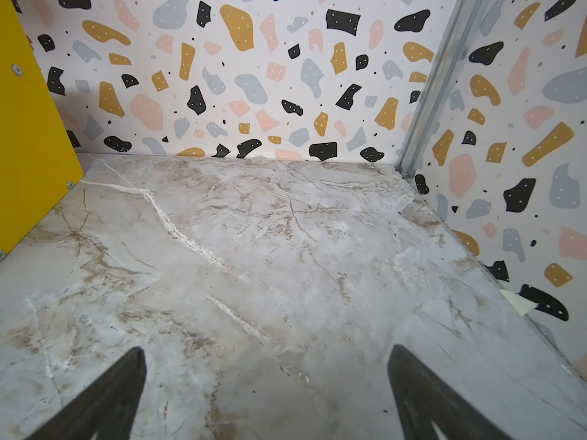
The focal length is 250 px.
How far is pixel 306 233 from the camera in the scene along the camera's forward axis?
310 millimetres

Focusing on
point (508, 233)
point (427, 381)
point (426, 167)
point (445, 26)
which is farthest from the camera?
point (426, 167)

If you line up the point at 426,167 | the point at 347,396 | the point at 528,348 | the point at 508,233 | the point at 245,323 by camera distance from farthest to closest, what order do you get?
the point at 426,167
the point at 508,233
the point at 528,348
the point at 245,323
the point at 347,396

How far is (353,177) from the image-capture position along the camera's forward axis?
436 mm

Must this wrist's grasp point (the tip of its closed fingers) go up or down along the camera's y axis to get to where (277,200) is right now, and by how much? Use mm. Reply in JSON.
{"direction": "up", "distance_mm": 76}

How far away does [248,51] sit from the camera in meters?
0.39

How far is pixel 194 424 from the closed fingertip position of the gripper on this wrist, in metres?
0.11

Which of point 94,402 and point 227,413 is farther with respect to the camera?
point 227,413

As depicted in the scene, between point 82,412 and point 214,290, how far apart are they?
0.570 feet

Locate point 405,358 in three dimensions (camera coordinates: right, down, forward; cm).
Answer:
(3.7, 4.4, 8.9)

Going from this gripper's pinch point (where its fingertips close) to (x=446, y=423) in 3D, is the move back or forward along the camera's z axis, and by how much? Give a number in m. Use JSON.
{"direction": "back", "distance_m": 0.024}

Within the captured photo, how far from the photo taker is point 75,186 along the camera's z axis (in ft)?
1.06

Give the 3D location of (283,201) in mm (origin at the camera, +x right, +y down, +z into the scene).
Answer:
(-16, -25, 356)

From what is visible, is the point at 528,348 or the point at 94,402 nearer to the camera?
the point at 94,402

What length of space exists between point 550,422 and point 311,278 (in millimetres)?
187

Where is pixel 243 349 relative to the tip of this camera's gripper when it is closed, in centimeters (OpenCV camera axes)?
(-3.0, 4.7, 9.9)

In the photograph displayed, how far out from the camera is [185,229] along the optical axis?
0.29 metres

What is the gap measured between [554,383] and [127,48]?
614 mm

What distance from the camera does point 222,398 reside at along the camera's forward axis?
0.549 feet

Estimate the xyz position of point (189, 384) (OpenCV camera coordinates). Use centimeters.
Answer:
(-7.5, 10.9, 17.0)

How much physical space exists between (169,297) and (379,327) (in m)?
0.19

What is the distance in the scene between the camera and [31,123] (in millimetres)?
252

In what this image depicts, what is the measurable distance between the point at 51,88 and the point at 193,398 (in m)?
0.52

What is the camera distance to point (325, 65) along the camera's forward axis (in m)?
0.42

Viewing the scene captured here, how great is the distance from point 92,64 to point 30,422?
455 mm

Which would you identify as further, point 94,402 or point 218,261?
point 218,261

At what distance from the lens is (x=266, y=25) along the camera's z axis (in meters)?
0.38
